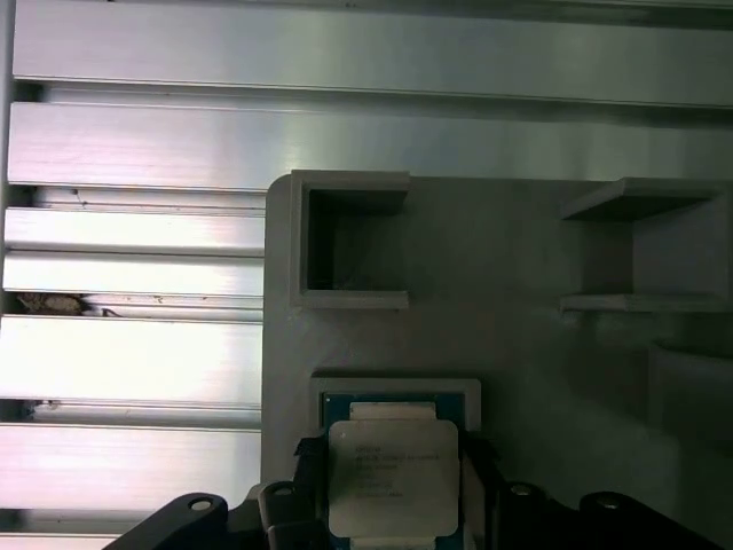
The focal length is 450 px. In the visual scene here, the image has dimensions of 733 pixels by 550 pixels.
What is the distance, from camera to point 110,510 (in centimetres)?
16.6

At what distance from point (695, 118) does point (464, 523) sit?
0.175m

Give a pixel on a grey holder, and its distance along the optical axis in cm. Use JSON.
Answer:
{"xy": [514, 262], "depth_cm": 16.4}

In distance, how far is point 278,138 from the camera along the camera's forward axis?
17.0 centimetres

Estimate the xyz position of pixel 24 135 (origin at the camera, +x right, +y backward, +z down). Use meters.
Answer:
(-0.128, -0.168, -0.054)

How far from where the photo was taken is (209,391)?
0.167m

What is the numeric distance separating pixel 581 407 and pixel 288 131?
5.85 inches

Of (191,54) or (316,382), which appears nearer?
(316,382)

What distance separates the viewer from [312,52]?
0.561 feet

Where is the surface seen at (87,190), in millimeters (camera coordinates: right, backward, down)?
(-106, -170, -34)

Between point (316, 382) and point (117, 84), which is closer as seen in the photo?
point (316, 382)

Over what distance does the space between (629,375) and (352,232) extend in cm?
11.4

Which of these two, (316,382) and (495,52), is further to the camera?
(495,52)

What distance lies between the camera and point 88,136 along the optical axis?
16.8 centimetres

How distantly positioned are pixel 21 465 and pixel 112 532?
42 millimetres

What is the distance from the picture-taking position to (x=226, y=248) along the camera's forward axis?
169 mm

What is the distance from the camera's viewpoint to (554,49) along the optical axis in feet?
0.568

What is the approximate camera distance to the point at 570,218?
0.533ft
